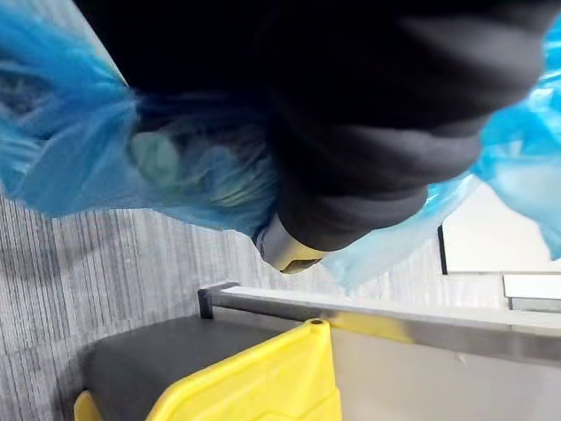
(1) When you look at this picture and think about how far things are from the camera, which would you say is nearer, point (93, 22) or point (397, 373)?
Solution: point (93, 22)
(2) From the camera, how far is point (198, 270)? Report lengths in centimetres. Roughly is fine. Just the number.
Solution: 73
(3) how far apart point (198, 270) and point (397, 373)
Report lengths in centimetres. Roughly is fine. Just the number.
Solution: 54
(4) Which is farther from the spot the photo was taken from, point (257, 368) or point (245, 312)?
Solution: point (245, 312)
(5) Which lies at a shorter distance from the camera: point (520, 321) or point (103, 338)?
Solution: point (520, 321)
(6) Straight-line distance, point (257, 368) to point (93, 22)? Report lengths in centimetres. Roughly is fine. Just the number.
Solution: 34
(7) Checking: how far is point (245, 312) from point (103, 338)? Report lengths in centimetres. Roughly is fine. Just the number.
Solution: 30
